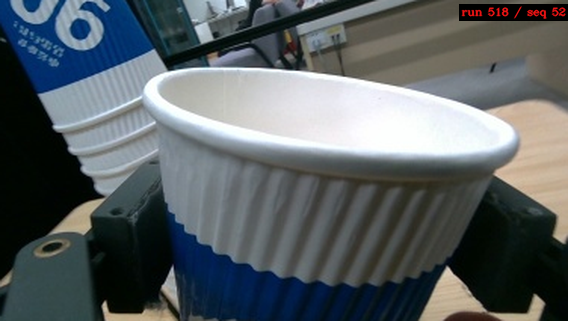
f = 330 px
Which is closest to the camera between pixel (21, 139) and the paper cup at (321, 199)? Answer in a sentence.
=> Comparing pixel (21, 139) with the paper cup at (321, 199), the nearer to the camera is the paper cup at (321, 199).
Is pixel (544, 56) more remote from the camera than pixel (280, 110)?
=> yep
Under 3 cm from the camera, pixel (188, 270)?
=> nope
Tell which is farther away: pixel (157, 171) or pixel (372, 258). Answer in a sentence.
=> Comparing pixel (372, 258) and pixel (157, 171), the more distant object is pixel (157, 171).
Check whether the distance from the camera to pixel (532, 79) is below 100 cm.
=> nope
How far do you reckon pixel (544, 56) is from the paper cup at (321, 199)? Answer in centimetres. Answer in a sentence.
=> The segment joining pixel (544, 56) and the paper cup at (321, 199) has a length of 218.7 cm.
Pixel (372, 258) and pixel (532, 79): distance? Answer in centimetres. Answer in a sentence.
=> From pixel (372, 258) to pixel (532, 79) it is 232.3 cm.
